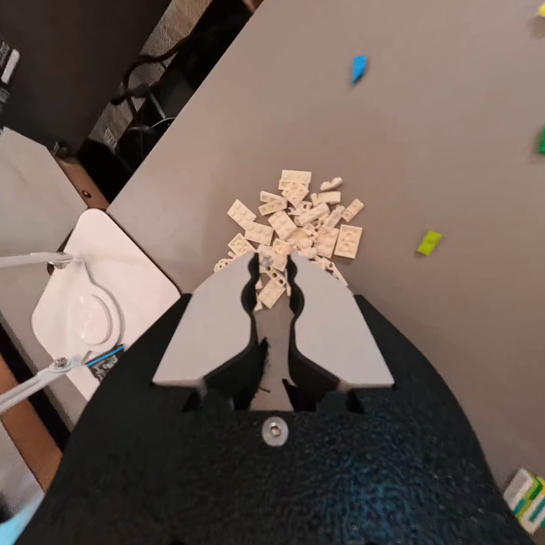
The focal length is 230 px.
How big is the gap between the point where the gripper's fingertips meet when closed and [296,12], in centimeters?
18.7

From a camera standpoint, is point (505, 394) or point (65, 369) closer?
point (505, 394)

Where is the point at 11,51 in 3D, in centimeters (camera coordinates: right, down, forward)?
(-23.3, -19.7, 20.4)

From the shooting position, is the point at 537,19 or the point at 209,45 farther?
the point at 209,45

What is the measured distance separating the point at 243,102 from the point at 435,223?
180 millimetres

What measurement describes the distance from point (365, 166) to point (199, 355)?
0.570 feet

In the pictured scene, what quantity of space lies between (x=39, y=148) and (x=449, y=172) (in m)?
0.421

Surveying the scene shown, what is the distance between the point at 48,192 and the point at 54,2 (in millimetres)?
179

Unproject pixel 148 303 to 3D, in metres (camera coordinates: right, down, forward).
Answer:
(-0.136, 0.034, 0.252)

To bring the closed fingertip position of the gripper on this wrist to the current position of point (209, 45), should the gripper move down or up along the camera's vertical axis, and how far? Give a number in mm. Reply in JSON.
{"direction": "up", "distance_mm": 259}

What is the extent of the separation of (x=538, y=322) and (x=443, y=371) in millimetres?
68

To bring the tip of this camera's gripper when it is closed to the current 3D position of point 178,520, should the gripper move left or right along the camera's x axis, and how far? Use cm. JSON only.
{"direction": "left", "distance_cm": 1.6}

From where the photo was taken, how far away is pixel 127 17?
21.4cm

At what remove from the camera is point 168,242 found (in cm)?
23.6

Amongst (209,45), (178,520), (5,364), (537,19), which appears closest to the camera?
(178,520)

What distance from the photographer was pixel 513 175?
0.485 feet

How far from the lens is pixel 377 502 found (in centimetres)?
4.0

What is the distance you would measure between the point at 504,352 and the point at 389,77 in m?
0.211

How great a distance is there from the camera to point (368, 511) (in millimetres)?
39

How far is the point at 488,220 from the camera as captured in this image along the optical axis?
6.11 inches

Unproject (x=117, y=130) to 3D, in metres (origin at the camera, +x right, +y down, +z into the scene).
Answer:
(-0.216, -0.198, 0.319)

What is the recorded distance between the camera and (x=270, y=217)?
19.7 cm

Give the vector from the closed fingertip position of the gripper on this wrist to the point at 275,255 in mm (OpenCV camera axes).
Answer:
(2, -5, 52)

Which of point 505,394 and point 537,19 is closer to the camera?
point 537,19

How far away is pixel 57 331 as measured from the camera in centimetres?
30.3

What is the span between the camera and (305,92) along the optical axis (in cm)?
17.7

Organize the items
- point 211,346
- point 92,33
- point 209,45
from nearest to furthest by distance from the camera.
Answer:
point 211,346
point 92,33
point 209,45
